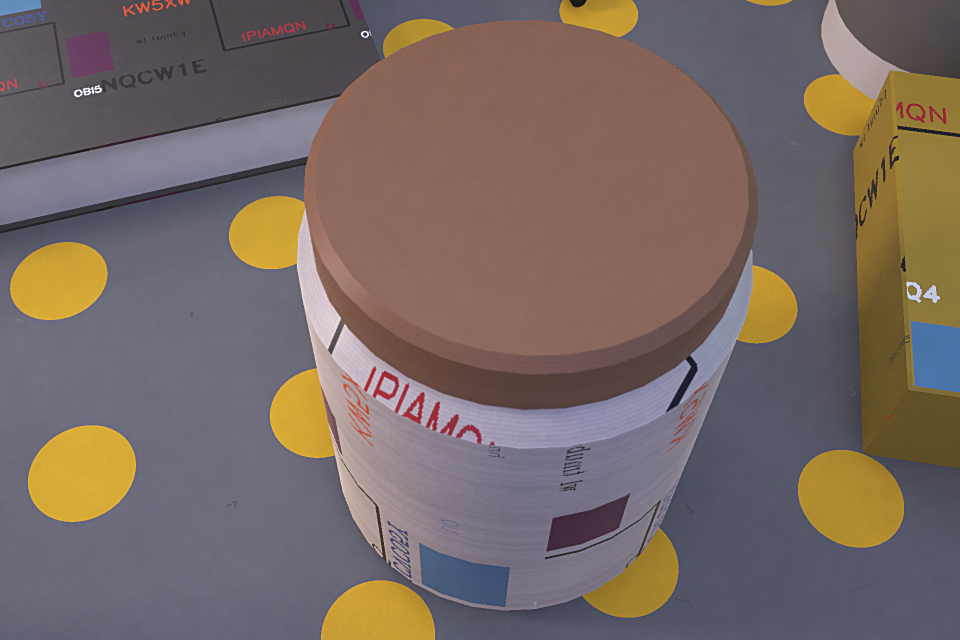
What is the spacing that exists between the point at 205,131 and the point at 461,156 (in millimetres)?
139

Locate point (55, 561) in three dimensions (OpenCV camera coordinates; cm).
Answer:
(-9.7, 5.5, 25.3)

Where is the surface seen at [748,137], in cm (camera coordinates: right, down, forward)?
(8.0, -5.4, 32.8)

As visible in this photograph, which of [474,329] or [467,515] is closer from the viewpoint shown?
[474,329]

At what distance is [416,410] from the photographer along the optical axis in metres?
0.18

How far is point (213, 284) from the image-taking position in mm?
296

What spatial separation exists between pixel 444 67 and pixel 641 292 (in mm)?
56

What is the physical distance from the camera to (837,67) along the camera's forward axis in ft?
1.12

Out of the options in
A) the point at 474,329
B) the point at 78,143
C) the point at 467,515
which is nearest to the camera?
the point at 474,329

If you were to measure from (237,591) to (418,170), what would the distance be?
12.0cm

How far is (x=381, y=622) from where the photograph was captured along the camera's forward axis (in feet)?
0.81

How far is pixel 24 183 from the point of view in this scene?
0.963 ft

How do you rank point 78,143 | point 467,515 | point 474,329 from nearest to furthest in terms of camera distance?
point 474,329, point 467,515, point 78,143

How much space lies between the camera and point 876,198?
29.2cm

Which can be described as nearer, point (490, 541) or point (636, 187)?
point (636, 187)

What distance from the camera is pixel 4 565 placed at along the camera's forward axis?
0.829ft

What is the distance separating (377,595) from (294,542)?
0.02 m

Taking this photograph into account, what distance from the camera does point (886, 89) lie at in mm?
298

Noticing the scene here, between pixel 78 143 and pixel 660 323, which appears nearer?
pixel 660 323

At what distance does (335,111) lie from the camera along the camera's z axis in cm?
18.6

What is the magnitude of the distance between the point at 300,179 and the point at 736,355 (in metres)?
0.13

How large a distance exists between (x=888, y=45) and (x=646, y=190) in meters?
0.18

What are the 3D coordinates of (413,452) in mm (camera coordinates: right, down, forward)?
(-11, 23, 188)
